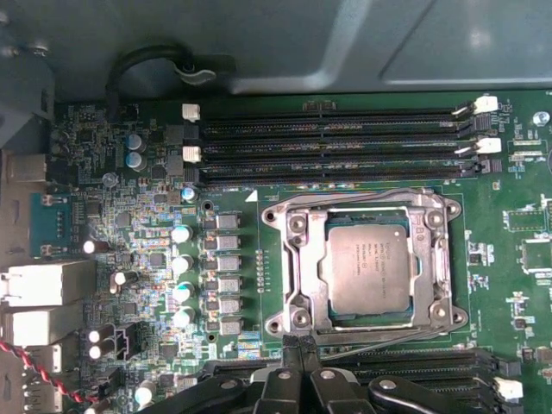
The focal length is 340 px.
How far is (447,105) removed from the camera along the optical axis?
17.8 cm

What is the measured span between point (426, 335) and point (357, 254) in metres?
0.06

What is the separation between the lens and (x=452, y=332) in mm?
173

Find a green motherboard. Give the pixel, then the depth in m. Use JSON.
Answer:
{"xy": [147, 216], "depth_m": 0.174}

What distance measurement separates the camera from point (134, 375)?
0.556 feet

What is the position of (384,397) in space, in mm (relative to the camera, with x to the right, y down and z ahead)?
(30, 52, 95)

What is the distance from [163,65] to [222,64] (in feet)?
0.08

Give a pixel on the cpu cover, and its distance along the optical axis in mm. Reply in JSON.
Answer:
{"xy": [432, 259], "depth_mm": 170}

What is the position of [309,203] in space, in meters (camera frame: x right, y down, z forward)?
(0.016, -0.004, 0.171)

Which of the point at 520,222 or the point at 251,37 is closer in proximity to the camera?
the point at 251,37

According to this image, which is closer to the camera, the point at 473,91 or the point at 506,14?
the point at 506,14

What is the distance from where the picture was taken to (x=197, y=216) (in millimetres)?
174

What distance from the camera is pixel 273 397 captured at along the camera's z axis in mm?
89

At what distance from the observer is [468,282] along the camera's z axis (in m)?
0.17

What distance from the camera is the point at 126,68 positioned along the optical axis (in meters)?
0.14

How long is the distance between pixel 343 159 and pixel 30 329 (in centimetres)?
16.1

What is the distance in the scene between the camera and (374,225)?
6.56 inches

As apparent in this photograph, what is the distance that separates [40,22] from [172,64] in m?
0.05
